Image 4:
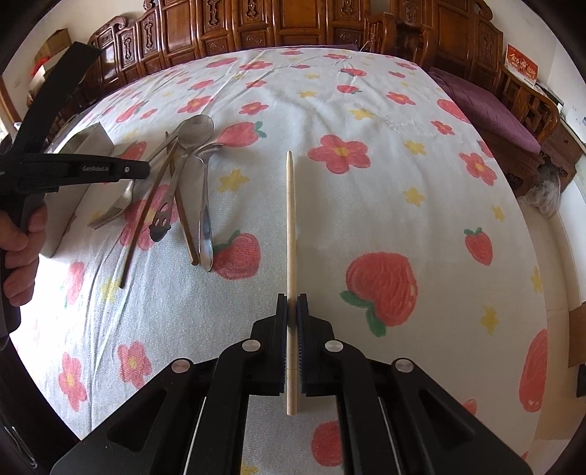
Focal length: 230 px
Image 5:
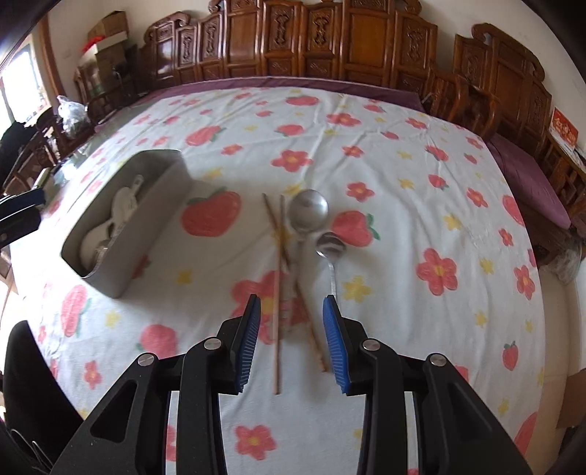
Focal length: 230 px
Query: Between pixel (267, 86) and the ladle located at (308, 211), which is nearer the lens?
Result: The ladle located at (308, 211)
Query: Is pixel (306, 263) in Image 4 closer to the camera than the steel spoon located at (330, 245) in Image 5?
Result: Yes
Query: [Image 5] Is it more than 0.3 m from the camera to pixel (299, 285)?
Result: No
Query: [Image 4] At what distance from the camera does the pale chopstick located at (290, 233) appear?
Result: 0.151 m
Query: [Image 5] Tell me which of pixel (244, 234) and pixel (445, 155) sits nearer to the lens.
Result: Pixel (244, 234)
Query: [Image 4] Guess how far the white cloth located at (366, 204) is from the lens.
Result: 0.161 m
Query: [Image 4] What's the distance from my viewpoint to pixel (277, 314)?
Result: 0.101 m
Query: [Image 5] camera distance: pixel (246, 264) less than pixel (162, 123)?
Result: Yes
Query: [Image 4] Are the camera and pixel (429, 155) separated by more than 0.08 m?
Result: Yes
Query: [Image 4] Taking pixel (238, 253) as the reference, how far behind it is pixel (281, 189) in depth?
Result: 0.024 m
